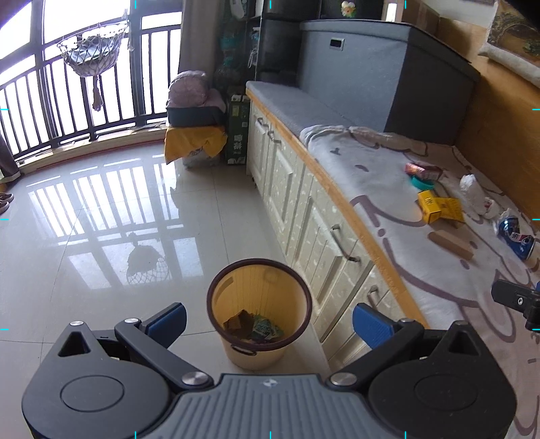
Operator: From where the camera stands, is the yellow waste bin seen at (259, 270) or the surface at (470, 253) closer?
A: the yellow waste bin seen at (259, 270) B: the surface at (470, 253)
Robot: B: the surface at (470, 253)
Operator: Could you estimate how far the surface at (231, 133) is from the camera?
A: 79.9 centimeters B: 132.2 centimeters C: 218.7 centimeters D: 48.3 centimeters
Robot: B: 132.2 centimeters
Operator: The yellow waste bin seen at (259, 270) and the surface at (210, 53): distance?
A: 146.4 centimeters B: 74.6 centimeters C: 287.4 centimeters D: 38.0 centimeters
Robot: A: 146.4 centimeters
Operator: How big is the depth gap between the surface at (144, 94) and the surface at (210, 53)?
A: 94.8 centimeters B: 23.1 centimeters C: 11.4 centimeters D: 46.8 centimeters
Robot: B: 23.1 centimeters
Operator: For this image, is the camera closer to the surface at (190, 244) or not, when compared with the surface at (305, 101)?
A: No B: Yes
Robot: A: No
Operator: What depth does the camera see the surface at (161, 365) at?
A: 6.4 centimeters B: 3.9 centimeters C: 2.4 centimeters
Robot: A: 6.4 centimeters
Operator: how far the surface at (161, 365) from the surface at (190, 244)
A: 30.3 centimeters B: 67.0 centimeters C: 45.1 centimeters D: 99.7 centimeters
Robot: D: 99.7 centimeters
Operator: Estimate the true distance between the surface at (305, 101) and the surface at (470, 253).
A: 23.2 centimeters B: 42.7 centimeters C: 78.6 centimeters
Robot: C: 78.6 centimeters
